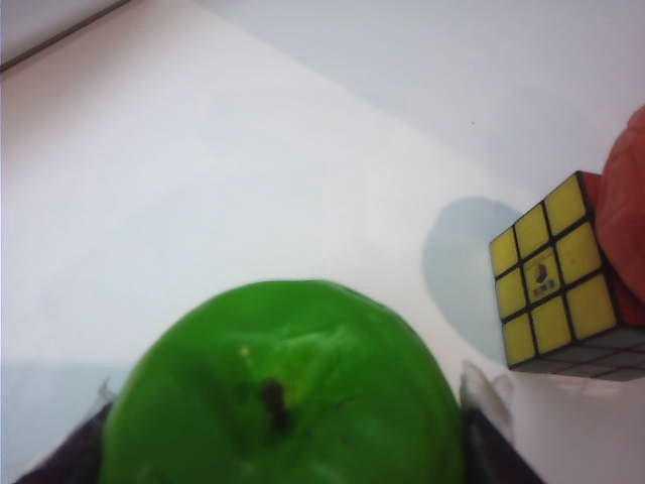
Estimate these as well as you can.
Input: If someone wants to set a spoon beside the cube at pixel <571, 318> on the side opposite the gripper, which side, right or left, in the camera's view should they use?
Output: Right.
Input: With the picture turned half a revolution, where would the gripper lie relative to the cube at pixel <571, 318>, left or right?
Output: Right.
